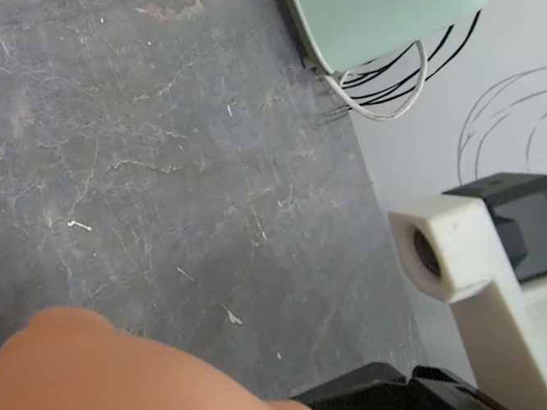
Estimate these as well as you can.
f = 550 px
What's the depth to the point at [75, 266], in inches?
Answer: about 9 in
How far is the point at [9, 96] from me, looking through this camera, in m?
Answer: about 0.21 m
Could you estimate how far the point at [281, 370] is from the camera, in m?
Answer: about 0.38 m
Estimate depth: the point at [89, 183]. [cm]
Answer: about 25 cm
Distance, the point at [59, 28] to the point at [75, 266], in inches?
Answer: about 5 in
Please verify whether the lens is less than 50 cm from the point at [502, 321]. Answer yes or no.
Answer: yes
